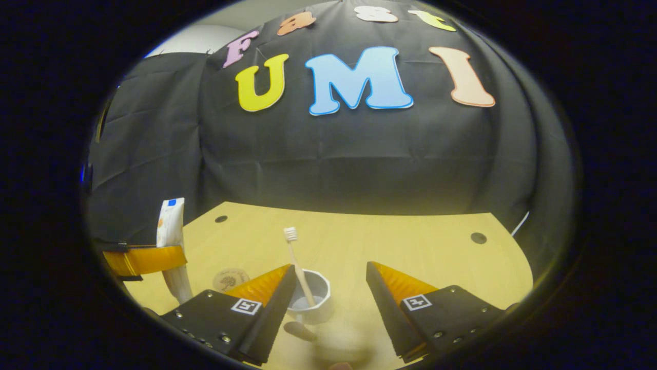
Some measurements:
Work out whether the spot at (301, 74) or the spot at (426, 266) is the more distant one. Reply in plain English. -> The spot at (301, 74), it's more distant.
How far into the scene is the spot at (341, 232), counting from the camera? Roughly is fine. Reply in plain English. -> The depth is 43 cm.
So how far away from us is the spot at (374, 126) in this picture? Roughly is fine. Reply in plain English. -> Around 46 cm.
